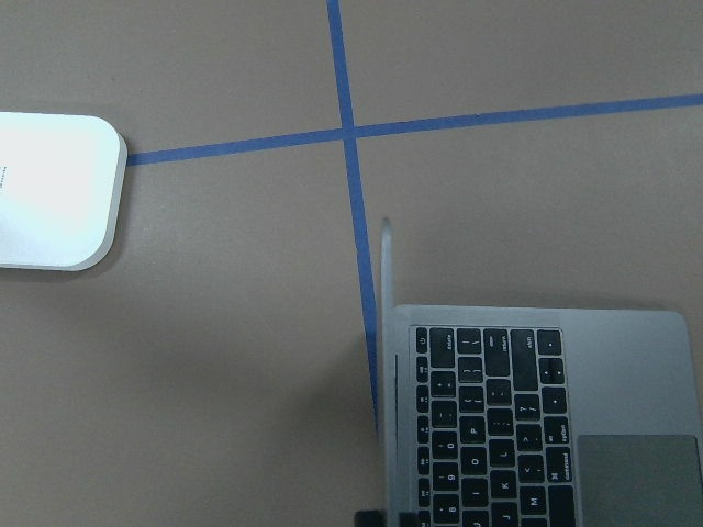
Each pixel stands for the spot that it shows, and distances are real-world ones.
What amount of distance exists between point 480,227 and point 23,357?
0.344m

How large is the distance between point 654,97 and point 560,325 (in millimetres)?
208

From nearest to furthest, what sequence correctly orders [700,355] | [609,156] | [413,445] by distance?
[413,445]
[700,355]
[609,156]

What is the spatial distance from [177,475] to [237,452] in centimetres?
4.3

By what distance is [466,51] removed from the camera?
0.417 metres

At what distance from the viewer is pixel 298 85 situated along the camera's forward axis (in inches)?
16.23

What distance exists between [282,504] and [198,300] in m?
0.152

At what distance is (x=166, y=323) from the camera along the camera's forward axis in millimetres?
368

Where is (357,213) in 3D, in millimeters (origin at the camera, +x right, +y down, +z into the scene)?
(5, -40, 386)

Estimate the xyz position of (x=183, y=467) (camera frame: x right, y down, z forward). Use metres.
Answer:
(-0.113, 0.136, 0.345)

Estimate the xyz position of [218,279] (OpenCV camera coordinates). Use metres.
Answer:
(-0.098, 0.010, 0.375)

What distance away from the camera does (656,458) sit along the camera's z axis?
33.5cm

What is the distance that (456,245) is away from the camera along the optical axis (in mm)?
376

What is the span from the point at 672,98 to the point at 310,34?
298 mm

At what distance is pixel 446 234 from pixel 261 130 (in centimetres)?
16.6

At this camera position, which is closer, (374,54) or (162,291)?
(162,291)

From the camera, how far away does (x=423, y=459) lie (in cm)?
33.2

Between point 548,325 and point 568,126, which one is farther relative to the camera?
point 568,126

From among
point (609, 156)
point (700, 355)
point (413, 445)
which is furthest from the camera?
point (609, 156)

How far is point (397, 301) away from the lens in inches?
14.46

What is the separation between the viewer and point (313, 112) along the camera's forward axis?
16.00 inches

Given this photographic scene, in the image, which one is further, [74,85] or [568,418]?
[74,85]

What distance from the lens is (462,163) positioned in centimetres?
39.5
